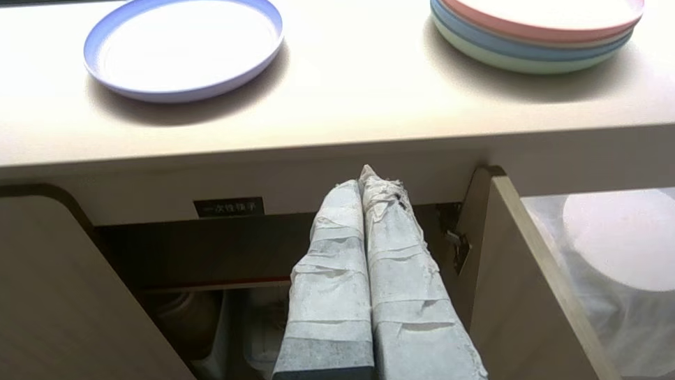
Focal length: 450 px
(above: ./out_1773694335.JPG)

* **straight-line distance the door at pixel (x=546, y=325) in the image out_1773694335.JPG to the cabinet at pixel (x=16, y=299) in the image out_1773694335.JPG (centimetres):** 57.2
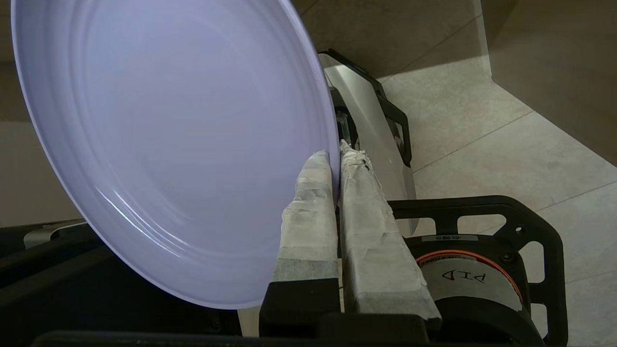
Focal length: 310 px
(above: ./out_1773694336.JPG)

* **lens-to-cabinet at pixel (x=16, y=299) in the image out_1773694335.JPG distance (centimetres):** 52.2
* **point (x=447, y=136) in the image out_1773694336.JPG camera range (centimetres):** 105.3
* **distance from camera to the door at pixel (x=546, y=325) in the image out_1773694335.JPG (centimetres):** 35.3
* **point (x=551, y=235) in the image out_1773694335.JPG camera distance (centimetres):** 84.5
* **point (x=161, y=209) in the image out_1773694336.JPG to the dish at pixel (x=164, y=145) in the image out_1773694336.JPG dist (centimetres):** 4.3
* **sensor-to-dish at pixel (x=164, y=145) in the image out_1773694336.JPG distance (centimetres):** 18.7
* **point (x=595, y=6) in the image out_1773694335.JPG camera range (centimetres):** 48.8
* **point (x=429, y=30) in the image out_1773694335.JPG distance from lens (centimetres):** 49.7
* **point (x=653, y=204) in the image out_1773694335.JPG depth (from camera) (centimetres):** 88.8
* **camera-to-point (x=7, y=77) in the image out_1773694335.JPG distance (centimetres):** 43.9
